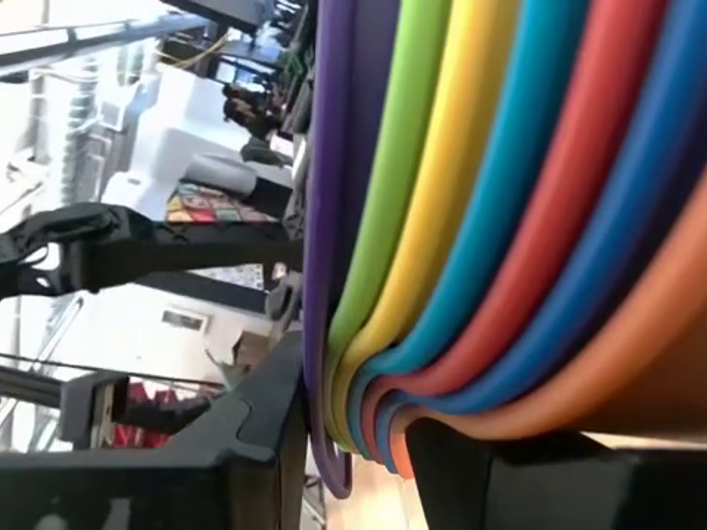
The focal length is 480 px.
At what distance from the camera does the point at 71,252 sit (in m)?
0.41

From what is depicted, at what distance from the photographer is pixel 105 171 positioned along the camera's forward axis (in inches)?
189.77

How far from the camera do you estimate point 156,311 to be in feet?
16.77

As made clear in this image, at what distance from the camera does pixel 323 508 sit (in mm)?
683

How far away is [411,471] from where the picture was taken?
97 millimetres

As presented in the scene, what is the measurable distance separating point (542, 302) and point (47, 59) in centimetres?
323.2

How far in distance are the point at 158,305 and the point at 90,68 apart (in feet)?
8.09

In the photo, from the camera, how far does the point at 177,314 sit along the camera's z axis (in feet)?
17.02

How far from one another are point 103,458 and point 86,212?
17.83 inches

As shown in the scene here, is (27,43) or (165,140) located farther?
(165,140)

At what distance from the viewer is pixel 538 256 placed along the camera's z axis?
0.06 m

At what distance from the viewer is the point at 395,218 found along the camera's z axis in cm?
6.5

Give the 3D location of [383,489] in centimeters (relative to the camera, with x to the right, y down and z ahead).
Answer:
(3.3, 25.5, 54.3)

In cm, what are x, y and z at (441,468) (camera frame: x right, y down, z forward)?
(1.4, 3.4, 8.1)

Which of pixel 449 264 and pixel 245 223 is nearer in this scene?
pixel 449 264

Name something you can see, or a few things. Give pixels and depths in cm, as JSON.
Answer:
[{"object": "stacked handles", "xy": [507, 193], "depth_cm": 5.6}]

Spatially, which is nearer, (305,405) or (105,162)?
(305,405)
